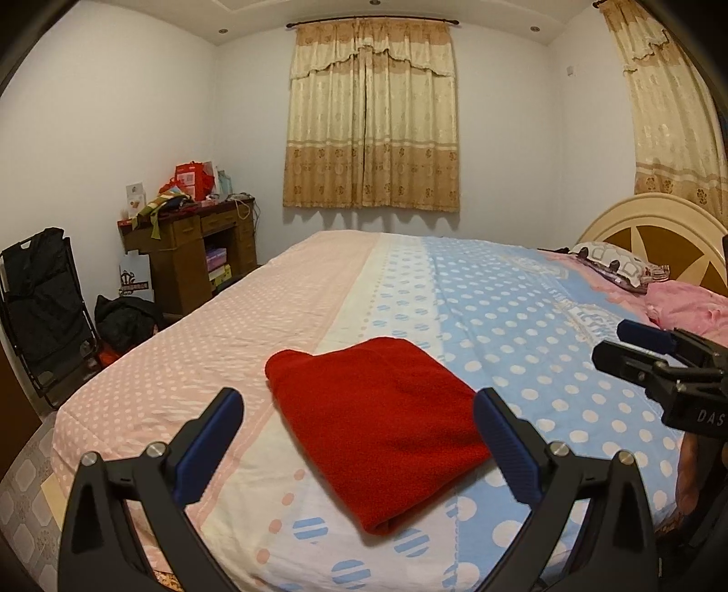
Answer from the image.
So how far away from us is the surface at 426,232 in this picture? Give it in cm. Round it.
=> 229 cm
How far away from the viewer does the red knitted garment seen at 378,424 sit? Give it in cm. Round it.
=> 24 cm
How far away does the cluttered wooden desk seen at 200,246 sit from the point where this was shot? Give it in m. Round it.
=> 1.68 m
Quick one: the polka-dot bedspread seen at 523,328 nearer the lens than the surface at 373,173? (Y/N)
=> Y
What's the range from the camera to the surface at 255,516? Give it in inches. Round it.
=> 7 in
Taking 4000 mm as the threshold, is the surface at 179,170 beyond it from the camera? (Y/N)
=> N
